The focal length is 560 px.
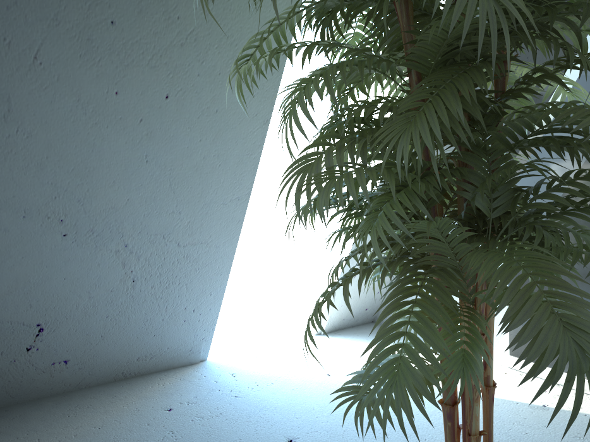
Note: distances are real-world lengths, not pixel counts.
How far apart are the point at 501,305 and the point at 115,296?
184 cm

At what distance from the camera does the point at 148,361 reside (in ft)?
8.94

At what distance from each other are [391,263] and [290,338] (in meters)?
2.11

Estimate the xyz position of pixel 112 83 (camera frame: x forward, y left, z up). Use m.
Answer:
(1.72, 0.56, 0.42)

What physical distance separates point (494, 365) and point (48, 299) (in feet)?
6.55

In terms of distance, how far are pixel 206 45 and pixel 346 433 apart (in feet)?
4.74

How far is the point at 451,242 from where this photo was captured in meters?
1.08

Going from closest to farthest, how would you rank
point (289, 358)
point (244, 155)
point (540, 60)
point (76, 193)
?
point (76, 193) → point (244, 155) → point (540, 60) → point (289, 358)

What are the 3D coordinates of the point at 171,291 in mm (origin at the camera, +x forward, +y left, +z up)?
(2467, 543, -310)

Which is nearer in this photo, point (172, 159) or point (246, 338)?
point (172, 159)

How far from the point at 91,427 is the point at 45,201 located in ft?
3.09

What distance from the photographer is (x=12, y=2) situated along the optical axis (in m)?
1.46

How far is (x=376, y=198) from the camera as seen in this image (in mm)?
1133

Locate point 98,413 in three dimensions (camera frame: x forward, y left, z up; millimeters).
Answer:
(2351, 825, -806)

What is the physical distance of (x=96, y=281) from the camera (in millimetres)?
2234

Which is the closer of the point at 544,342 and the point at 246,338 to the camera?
the point at 544,342

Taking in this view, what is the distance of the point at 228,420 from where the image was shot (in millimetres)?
2218

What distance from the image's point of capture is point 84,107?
5.68 feet

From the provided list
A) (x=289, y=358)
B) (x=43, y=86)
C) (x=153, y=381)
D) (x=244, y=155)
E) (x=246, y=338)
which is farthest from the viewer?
(x=246, y=338)

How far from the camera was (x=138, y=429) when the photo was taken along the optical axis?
86.0 inches

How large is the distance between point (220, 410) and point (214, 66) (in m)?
1.38

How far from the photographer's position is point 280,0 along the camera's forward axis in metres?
1.79
